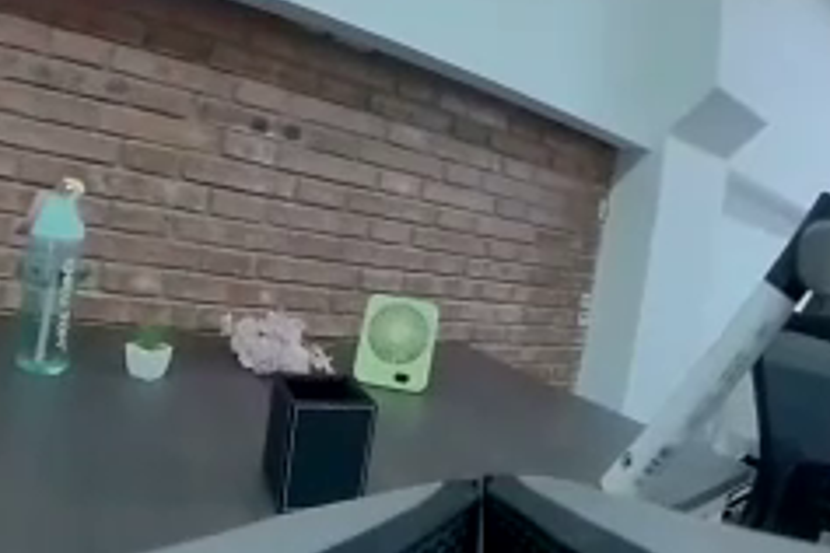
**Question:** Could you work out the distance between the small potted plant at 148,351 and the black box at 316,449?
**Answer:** The 3D distance between the small potted plant at 148,351 and the black box at 316,449 comes to 40.3 cm.

